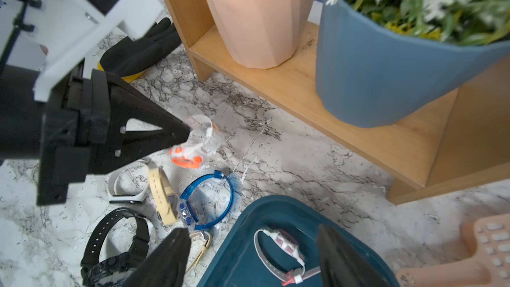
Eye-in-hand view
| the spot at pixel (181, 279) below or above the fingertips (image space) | below |
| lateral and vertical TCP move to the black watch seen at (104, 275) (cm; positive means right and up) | [-15.3, -13.2] |
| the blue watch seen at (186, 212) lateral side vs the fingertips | left |
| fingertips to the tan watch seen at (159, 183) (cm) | 16.4 |
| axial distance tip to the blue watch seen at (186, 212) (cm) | 10.7 |
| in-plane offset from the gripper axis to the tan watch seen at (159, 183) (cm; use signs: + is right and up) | [-10.3, -6.4] |
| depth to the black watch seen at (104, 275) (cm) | 20.3 |
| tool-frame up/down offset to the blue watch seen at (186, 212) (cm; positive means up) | -10.4 |
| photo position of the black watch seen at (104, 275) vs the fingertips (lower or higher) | lower |
